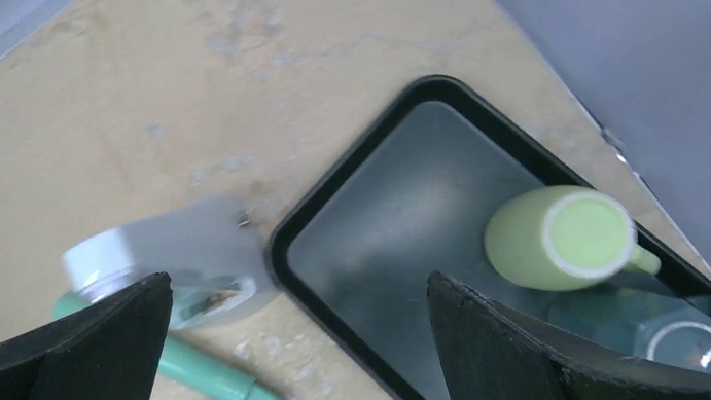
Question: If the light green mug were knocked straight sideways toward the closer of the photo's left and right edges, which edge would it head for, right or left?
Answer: right

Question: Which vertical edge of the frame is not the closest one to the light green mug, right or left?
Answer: left

